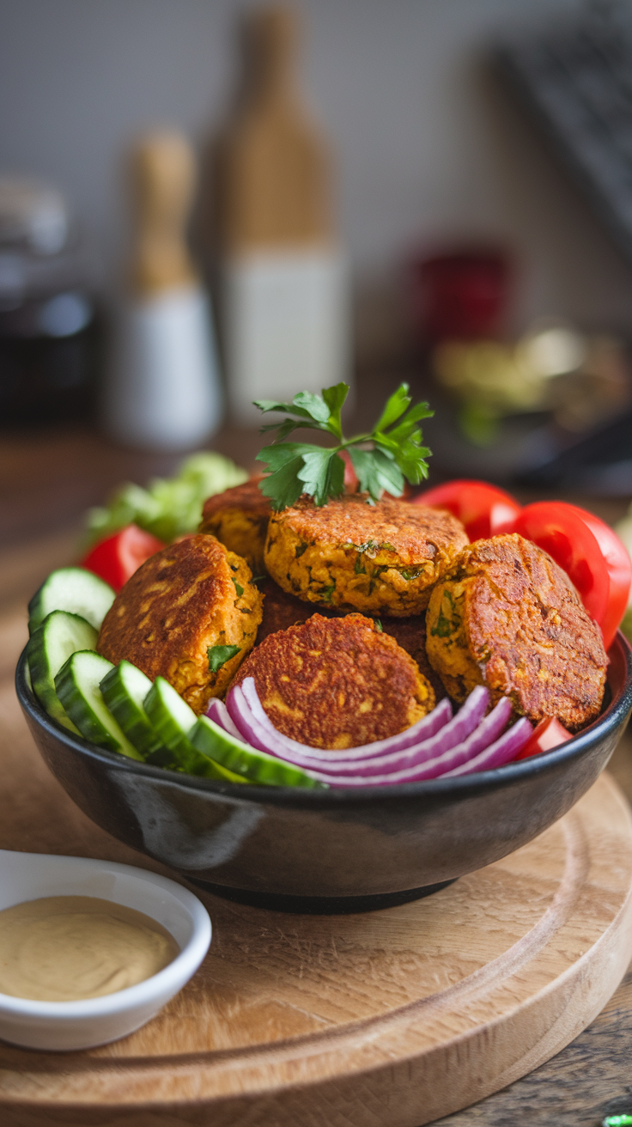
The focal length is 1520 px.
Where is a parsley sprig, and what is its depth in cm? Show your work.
Pixel: (327, 462)
Opposite edges: (257, 458), (422, 437)
Apparent size = √((422 - 257)² + (458 - 437)²) = 166 px
Real size ≈ 5.3 cm
Depth = focal length · real size / apparent size = 1520 · 5.3 / 166 = 48.5 cm
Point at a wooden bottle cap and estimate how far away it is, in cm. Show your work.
Pixel: (161, 213)
Opposite edges: (159, 292), (162, 132)
Apparent size = √((162 - 159)² + (292 - 132)²) = 160 px
Real size ≈ 10.1 cm
Depth = focal length · real size / apparent size = 1520 · 10.1 / 160 = 96.0 cm
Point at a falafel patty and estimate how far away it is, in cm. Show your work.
Pixel: (361, 552)
Opposite edges: (264, 552), (456, 552)
Apparent size = 456 - 264 = 192 px
Real size ≈ 5.7 cm
Depth = focal length · real size / apparent size = 1520 · 5.7 / 192 = 45.1 cm
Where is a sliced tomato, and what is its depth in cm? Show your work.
Pixel: (582, 557)
Opposite edges: (540, 502), (624, 611)
Apparent size = √((624 - 540)² + (611 - 502)²) = 138 px
Real size ≈ 4.5 cm
Depth = focal length · real size / apparent size = 1520 · 4.5 / 138 = 49.6 cm
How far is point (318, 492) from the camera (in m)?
0.472
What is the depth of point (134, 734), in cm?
42.3
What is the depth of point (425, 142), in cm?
119.6
